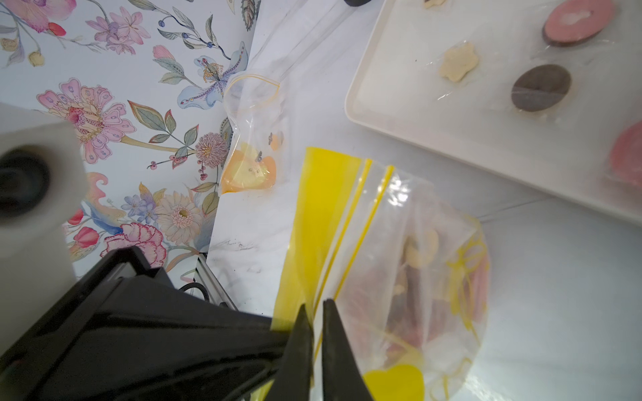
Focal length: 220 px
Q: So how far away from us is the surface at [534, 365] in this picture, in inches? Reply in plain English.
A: The camera sees the surface at [534, 365] at a depth of 6.0 in.
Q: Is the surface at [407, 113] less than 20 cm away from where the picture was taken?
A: no
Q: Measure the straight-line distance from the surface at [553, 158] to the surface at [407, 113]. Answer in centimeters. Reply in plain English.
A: The distance from the surface at [553, 158] to the surface at [407, 113] is 12.1 cm.
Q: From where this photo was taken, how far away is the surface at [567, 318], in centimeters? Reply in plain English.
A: Along the camera's viewing axis, the surface at [567, 318] is 14.4 cm out.
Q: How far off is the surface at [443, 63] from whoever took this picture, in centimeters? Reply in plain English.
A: The estimated depth of the surface at [443, 63] from the camera is 21.8 cm.
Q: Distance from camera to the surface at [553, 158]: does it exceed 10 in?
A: no
